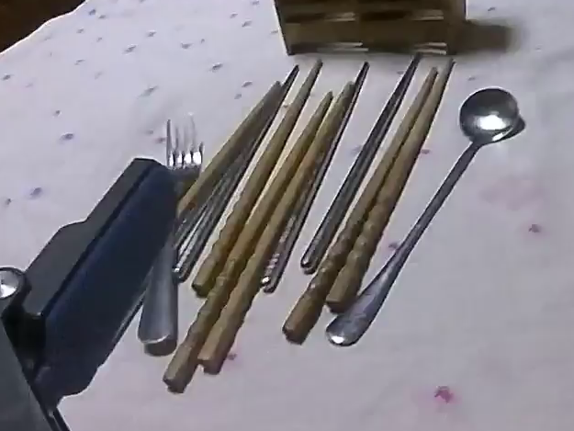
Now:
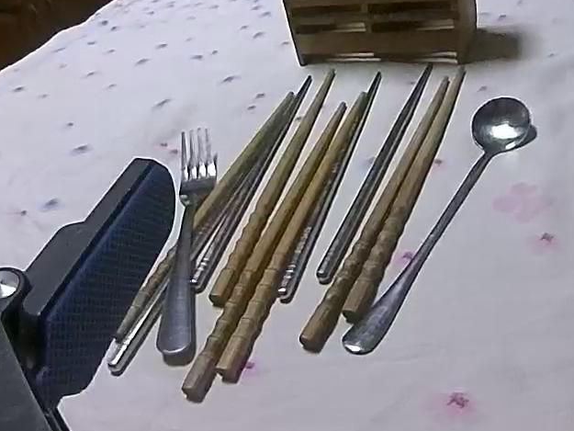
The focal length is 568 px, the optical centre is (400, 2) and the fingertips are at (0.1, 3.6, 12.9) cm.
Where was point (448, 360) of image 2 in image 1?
[435, 353]
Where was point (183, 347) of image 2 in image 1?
[164, 337]
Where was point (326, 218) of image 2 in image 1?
[311, 207]
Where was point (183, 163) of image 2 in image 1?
[169, 151]
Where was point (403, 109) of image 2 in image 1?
[390, 99]
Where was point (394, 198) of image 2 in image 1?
[380, 187]
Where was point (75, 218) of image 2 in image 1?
[74, 217]
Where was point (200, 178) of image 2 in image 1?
[185, 167]
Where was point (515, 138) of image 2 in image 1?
[503, 130]
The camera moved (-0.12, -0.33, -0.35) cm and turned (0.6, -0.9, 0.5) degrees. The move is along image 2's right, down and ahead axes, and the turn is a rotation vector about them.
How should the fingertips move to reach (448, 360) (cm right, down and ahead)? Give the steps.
Same point in image 1: (435, 353)
Lens distortion: too large to triangulate
Depth ≈ 17.7 cm
Right of the camera ≈ 1.8 cm
Down from the camera ≈ 13.1 cm
Offset = (right, down, depth) - fingertips = (1.8, 13.1, 17.7) - (0.1, 3.6, 12.9) = (1.7, 9.5, 4.8) cm
Between the fingers? no
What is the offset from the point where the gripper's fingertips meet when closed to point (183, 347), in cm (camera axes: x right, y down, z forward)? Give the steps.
Same point in image 1: (164, 337)
Lens distortion: too large to triangulate
Depth ≈ 18.9 cm
Right of the camera ≈ -8.9 cm
Down from the camera ≈ 14.2 cm
Offset = (right, down, depth) - fingertips = (-8.9, 14.2, 18.9) - (0.1, 3.6, 12.9) = (-9.0, 10.6, 6.0) cm
Between the fingers? no
